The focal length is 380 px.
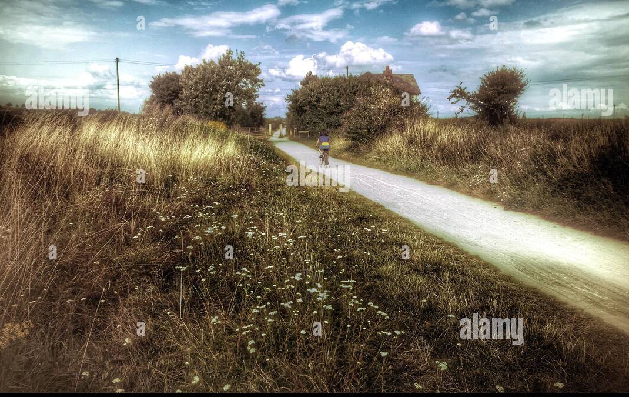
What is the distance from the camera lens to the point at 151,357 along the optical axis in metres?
3.24

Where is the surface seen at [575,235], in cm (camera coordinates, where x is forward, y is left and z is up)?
(643, -446, -63)

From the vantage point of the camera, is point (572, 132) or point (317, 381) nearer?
point (317, 381)

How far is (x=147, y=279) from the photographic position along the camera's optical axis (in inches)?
178

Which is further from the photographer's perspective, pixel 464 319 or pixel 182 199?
pixel 182 199

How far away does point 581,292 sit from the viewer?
14.3ft

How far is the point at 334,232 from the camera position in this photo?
6543mm

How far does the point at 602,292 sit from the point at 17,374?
19.1 ft

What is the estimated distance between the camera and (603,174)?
7210 millimetres

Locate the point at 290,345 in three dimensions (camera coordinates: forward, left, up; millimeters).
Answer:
(3376, 213, -1318)

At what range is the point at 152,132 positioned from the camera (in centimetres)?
1162

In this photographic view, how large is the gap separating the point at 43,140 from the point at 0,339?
18.9ft

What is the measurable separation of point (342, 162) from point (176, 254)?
14117 mm

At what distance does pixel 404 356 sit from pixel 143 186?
661cm

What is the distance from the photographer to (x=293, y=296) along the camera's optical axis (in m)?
4.26

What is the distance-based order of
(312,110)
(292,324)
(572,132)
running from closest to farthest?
1. (292,324)
2. (572,132)
3. (312,110)

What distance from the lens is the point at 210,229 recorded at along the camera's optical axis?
229 inches

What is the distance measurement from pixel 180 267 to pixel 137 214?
2148 mm

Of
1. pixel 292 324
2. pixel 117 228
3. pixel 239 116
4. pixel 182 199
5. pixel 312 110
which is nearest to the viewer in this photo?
pixel 292 324

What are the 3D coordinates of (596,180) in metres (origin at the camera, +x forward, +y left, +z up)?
(7.17, -5.37, 0.34)

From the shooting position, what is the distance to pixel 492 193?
31.4 feet

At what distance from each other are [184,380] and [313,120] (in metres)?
32.0

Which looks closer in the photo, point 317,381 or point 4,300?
point 317,381
